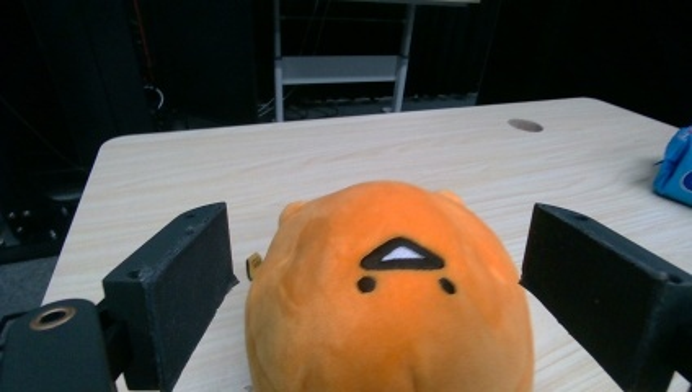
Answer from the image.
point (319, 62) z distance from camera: 2.001 m
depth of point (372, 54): 2.059 m
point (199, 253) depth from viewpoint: 0.079 m
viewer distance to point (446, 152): 0.430 m
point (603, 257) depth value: 0.073 m
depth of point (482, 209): 0.334 m
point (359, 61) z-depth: 2.057 m
